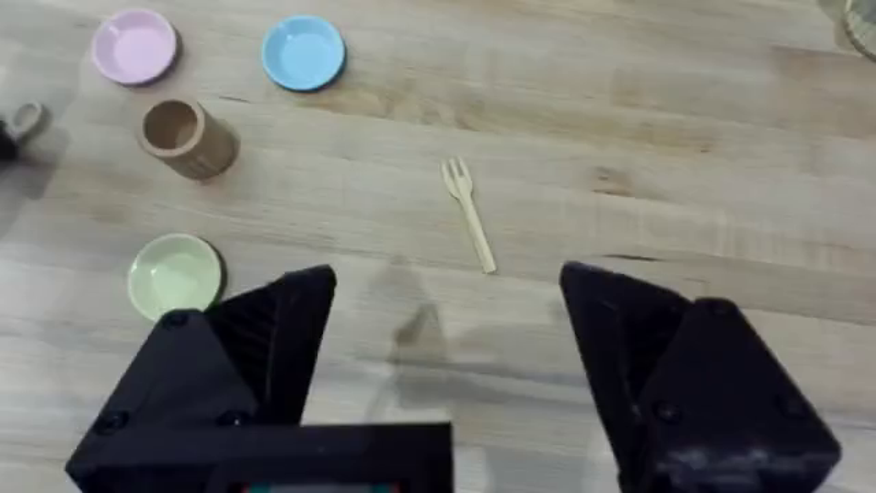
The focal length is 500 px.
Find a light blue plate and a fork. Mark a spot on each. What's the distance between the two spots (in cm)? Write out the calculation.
Light blue plate: at (303, 48), depth ≈ 49.1 cm
Fork: at (455, 170), depth ≈ 47.1 cm
Offset in the image plane ≈ 19.3 cm
Depth offset = 49.1 - 47.1 = 2.0 cm
Straight-line distance = sqrt(offset in the image plane^2 + depth offset^2) = sqrt(19.3^2 + 2.0^2) = 19.4 cm
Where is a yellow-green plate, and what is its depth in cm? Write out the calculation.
Location: (174, 274)
Opposite edges: (128, 286), (221, 263)
Apparent size = sqrt((221 - 128)^2 + (286 - 263)^2) = 96 px
Physical size ≈ 8.2 cm
Depth = focal length * physical size / apparent size = 500 * 8.2 / 96 = 42.7 cm
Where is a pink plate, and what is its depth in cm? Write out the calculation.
Location: (134, 39)
Opposite edges: (92, 47), (175, 47)
Apparent size = 175 - 92 = 83 px
Physical size ≈ 7.9 cm
Depth = focal length * physical size / apparent size = 500 * 7.9 / 83 = 47.6 cm
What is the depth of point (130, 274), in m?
0.436
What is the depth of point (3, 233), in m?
0.450
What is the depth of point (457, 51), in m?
0.499
